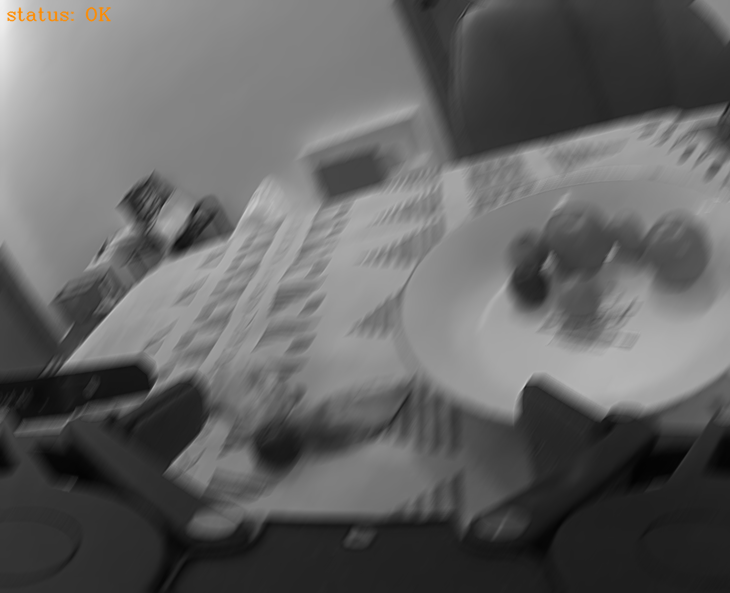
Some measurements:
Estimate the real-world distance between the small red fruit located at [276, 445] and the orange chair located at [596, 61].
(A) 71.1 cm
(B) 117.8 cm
A
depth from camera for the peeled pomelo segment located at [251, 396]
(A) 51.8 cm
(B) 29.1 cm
B
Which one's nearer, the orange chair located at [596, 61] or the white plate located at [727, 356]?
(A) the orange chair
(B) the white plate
B
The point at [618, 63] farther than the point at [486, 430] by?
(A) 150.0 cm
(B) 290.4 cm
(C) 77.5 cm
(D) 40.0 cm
D
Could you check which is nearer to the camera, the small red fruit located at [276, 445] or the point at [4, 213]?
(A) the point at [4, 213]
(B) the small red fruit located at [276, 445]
B
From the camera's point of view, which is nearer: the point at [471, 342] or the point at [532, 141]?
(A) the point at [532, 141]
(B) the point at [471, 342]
B
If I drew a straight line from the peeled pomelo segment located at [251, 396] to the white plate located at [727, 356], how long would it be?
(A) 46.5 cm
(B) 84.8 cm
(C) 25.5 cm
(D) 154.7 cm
C
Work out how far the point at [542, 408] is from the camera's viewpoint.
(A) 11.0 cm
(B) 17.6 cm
A
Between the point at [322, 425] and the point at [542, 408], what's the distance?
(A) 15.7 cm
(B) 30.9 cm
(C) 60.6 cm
A
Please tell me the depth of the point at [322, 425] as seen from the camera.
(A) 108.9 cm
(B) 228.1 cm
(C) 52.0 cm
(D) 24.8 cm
D
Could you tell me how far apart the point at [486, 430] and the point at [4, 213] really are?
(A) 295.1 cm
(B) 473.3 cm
A
